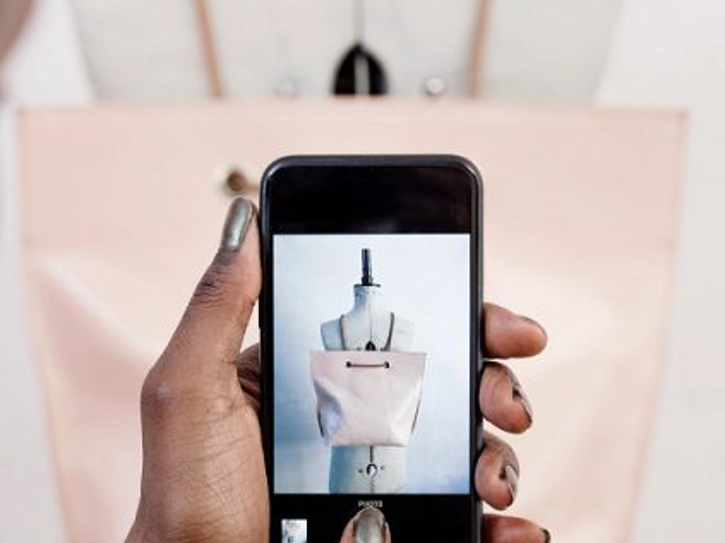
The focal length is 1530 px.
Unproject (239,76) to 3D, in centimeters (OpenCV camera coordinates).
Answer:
(-6, -10, 78)

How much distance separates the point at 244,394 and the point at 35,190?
8.4 inches

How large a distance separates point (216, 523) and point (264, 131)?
23 cm

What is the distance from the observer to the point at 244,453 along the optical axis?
0.58 metres

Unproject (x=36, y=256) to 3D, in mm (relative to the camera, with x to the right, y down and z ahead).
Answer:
(-164, -8, 761)

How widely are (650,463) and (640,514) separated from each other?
1.5 inches

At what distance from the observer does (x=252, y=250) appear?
0.59 m

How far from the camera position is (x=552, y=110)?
0.76 meters

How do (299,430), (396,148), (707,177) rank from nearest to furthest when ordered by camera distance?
(299,430) < (396,148) < (707,177)

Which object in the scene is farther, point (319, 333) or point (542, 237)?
point (542, 237)

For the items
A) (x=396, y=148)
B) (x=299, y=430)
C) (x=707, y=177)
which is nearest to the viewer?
(x=299, y=430)

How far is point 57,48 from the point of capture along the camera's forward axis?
3.57 ft

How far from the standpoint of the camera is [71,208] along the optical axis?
76cm

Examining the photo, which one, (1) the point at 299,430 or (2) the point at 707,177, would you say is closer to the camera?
(1) the point at 299,430

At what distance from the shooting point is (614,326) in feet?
2.52

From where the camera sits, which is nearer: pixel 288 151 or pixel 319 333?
pixel 319 333

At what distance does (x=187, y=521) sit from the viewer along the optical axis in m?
0.57

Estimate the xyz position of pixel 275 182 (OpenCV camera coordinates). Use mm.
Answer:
(-34, -35, 601)

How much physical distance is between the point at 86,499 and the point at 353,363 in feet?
0.71

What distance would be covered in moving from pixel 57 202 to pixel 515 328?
264 millimetres

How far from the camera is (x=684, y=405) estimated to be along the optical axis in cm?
112

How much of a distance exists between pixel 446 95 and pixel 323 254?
0.66 feet

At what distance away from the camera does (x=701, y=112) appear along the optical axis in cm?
113
